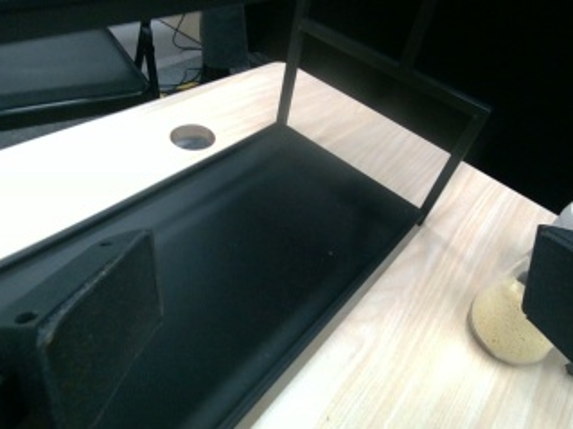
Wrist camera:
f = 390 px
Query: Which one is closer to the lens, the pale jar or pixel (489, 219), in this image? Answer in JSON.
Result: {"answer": "pale jar"}
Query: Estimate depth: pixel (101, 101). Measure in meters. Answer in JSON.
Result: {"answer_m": 0.857}
